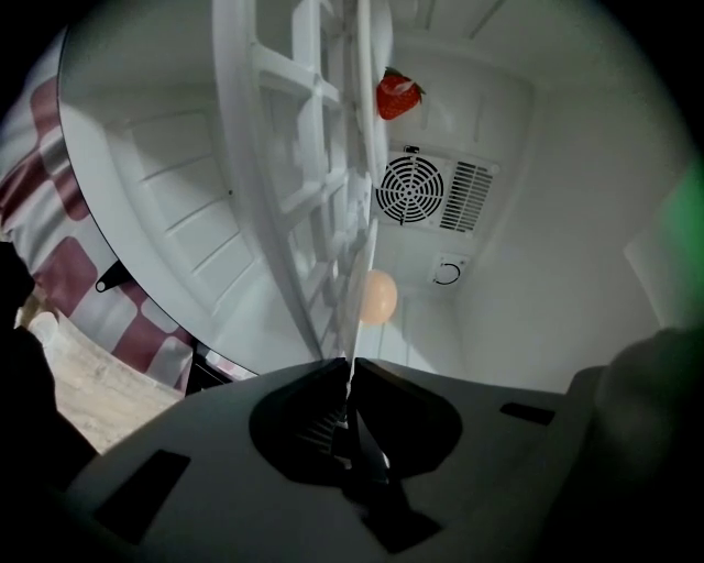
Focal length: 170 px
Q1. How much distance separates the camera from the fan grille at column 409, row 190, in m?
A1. I'd estimate 0.173 meters.

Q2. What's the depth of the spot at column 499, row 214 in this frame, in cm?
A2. Approximately 16.4 centimeters.

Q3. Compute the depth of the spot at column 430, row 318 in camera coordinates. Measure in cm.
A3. Around 25.2 centimeters.

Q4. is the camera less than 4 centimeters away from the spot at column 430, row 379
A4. No.

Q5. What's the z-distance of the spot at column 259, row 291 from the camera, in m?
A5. It's roughly 0.290 meters from the lens.

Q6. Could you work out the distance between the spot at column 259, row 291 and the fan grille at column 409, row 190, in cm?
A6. 29.7 centimeters

